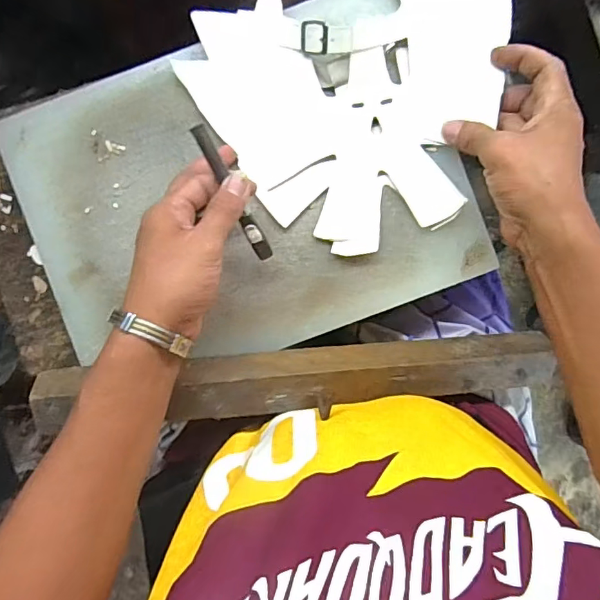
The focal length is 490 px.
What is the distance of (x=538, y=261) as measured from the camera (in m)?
0.373

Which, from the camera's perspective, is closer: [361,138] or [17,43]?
[361,138]

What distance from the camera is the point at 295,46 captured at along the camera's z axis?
16.54 inches

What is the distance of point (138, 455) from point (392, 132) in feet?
1.074

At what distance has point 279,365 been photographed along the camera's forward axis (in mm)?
420

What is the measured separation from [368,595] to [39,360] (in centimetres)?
37.4

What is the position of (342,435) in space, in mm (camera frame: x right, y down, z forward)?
(31, 100, 364)

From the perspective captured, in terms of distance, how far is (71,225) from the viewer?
1.447ft

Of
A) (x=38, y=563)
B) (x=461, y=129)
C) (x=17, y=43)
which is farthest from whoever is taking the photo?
(x=17, y=43)

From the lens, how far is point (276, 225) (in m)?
0.436

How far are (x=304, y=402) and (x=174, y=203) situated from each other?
195mm

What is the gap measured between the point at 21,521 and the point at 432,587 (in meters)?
0.253

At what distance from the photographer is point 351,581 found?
24.3 cm

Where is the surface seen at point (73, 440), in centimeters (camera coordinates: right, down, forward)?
(-14.9, 9.2, 32.5)

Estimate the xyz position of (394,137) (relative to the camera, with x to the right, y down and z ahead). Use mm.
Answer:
(81, -139, 424)

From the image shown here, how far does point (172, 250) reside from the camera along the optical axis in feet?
1.098

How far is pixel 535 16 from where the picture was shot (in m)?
0.672

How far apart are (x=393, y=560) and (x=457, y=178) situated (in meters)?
0.315

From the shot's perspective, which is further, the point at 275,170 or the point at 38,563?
the point at 275,170

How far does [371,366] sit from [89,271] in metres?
0.264

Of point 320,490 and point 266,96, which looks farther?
point 266,96

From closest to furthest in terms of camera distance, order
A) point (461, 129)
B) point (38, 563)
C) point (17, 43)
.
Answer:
point (38, 563) < point (461, 129) < point (17, 43)

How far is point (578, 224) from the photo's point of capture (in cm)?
34.3
